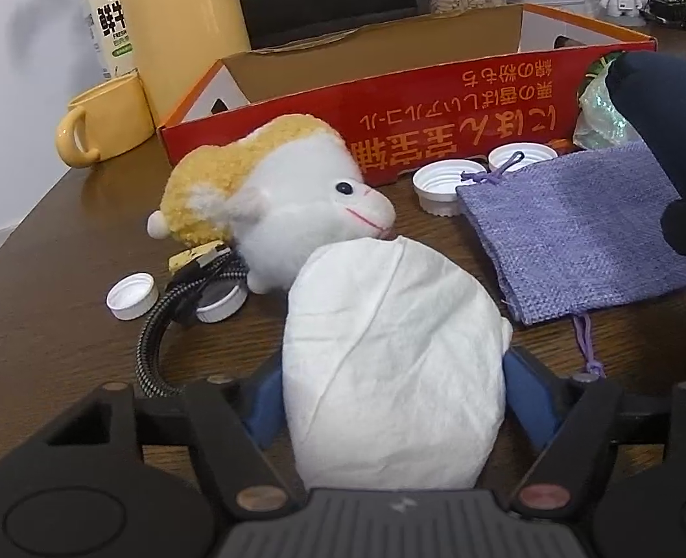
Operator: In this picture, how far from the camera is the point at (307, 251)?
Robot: 175 mm.
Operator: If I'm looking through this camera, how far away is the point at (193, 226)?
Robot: 235 mm.
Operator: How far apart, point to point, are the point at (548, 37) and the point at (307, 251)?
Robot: 369 mm.
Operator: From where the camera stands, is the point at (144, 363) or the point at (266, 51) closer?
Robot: The point at (144, 363).
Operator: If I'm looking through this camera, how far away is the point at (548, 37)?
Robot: 390 mm.
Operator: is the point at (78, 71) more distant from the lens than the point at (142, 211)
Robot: Yes.
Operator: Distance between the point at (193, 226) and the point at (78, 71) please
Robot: 695 mm.
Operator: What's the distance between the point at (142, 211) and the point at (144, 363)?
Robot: 203 mm.
